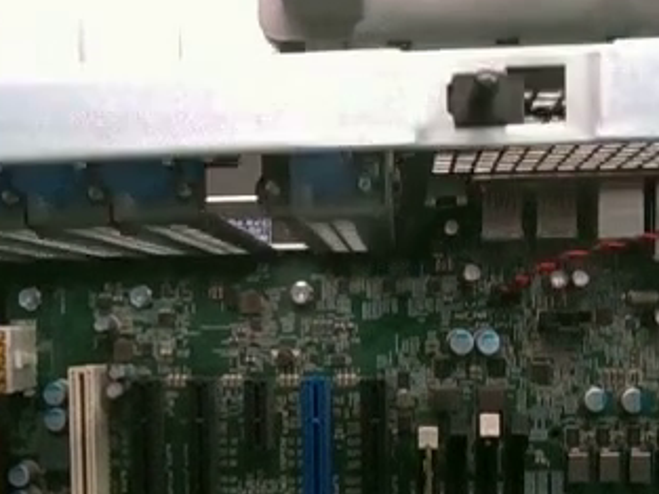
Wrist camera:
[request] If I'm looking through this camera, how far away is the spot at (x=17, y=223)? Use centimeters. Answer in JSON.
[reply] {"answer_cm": 19.9}
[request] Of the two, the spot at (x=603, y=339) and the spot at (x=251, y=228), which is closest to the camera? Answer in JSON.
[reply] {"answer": "spot at (x=251, y=228)"}
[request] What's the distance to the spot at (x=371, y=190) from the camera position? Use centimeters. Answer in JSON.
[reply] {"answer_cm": 18.9}
